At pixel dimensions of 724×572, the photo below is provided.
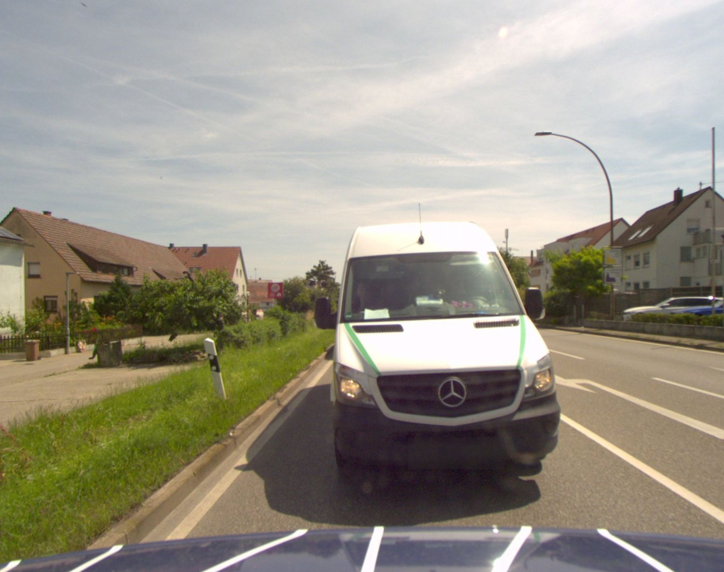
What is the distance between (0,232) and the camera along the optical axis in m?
29.8

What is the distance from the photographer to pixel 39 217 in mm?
38914

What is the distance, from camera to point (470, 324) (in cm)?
414

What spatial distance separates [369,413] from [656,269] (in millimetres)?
46225

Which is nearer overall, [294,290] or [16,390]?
[16,390]

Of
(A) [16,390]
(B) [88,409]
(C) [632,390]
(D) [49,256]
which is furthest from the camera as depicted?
(D) [49,256]

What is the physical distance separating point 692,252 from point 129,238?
59.0 meters

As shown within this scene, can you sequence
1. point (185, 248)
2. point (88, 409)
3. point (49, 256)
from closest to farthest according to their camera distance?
1. point (88, 409)
2. point (49, 256)
3. point (185, 248)

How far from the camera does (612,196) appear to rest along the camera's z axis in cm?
2063

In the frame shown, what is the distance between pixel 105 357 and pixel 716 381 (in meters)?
18.5

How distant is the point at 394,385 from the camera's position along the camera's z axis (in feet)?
10.6

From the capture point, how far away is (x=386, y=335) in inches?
158

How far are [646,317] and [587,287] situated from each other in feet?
19.3

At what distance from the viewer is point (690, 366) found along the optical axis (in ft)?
32.6

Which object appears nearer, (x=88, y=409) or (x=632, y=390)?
(x=632, y=390)

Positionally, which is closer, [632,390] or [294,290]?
[632,390]

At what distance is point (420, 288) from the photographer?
18.3 feet

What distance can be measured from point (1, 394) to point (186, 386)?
301 inches

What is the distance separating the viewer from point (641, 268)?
140 feet

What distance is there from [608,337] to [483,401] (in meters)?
17.0

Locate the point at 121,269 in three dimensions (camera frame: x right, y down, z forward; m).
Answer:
(-22.51, -1.42, 42.32)

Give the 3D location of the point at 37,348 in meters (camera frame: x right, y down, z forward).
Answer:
(-14.73, 2.89, 20.46)

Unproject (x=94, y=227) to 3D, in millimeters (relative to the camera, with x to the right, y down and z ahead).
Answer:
(-27179, -5853, 46349)
